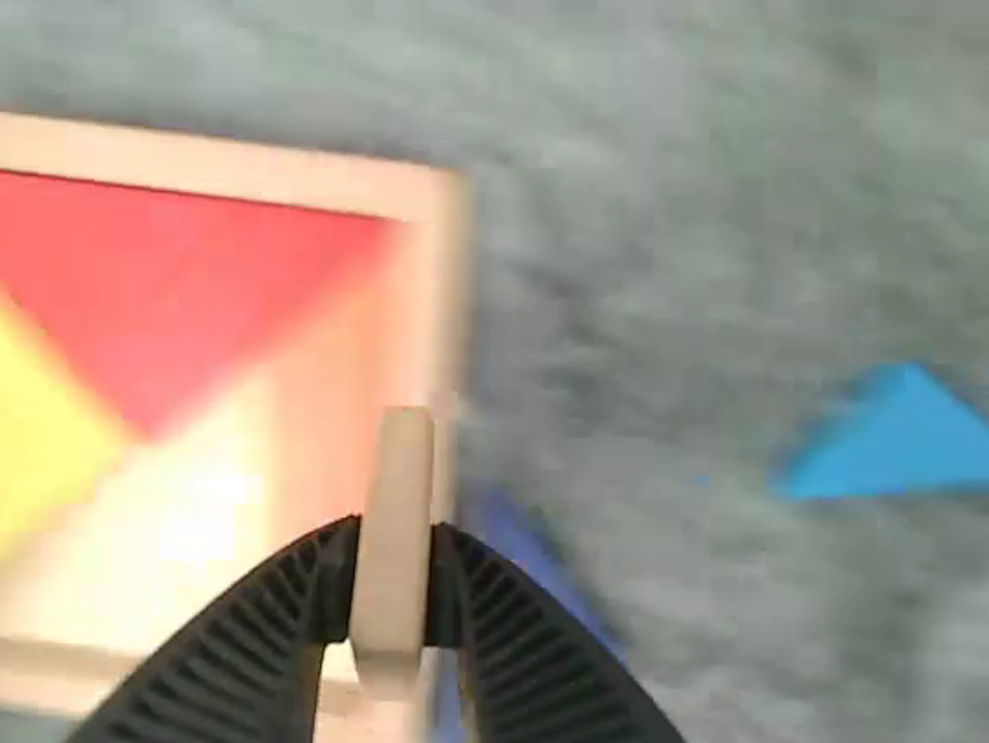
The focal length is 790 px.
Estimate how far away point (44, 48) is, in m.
0.151
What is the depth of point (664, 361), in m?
0.157
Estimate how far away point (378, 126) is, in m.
0.150
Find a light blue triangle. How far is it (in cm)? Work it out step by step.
Position in the image: (893, 439)
Edge pixels: (873, 370), (880, 496)
Size in the image = √((880 - 873)² + (496 - 370)²) = 126 px
Real size ≈ 2.5 cm
Distance = focal length · real size / size in the image = 790 · 2.5 / 126 = 15.7 cm
